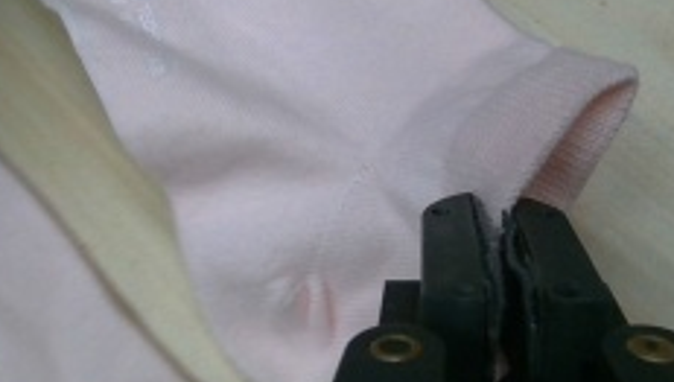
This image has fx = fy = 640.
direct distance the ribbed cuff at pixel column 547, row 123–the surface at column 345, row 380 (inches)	2.2
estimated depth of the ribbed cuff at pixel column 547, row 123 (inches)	3.8
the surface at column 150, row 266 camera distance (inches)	6.4
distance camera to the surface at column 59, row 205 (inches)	6.9
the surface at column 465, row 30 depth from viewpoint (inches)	4.9
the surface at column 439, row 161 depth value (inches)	4.2
